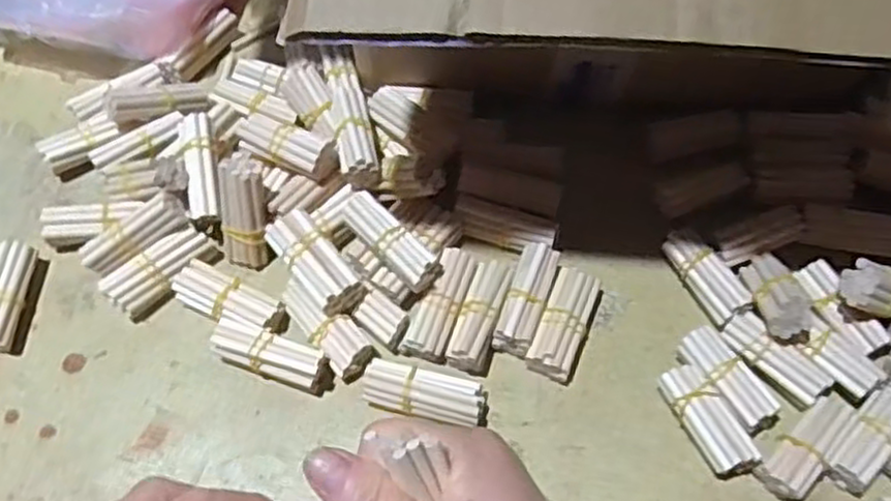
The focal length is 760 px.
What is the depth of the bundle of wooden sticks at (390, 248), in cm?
38.7
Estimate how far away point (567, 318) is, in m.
0.375
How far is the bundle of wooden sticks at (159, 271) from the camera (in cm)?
39.5
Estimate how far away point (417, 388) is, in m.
0.355
